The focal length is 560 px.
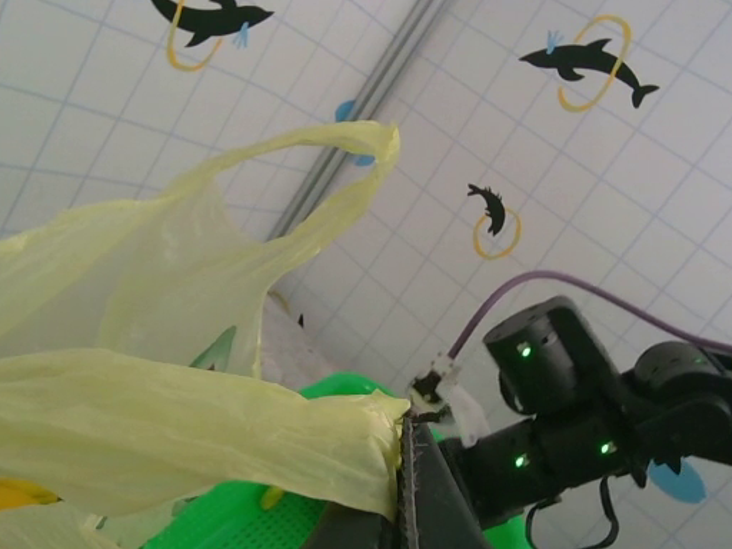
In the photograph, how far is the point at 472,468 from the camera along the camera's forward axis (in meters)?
0.411

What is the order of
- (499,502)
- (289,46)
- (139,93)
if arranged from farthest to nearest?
(289,46)
(139,93)
(499,502)

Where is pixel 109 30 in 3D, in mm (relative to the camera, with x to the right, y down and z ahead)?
(-245, -232, 531)

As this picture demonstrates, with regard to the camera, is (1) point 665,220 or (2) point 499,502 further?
(1) point 665,220

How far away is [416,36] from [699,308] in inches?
21.80

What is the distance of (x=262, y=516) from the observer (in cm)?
52.0

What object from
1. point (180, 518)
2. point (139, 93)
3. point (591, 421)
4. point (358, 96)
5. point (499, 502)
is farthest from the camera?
point (358, 96)

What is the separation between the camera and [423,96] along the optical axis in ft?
2.829

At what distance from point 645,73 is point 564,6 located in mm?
151

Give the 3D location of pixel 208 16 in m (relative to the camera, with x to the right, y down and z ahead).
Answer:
(-0.170, -0.278, 0.598)

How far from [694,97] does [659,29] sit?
0.103m

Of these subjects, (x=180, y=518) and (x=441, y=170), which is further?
(x=441, y=170)

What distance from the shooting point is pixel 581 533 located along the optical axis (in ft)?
2.508

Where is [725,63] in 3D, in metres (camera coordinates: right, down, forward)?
(0.453, -0.265, 0.674)

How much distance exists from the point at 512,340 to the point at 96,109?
0.477 m

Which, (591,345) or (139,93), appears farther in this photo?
(139,93)

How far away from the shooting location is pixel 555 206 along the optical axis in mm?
776

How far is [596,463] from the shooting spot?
369 millimetres

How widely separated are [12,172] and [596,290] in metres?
0.701

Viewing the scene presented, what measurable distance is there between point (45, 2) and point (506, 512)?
21.90 inches

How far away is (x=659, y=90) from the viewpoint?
0.710 meters

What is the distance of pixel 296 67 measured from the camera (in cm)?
74.5

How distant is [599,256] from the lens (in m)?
0.750
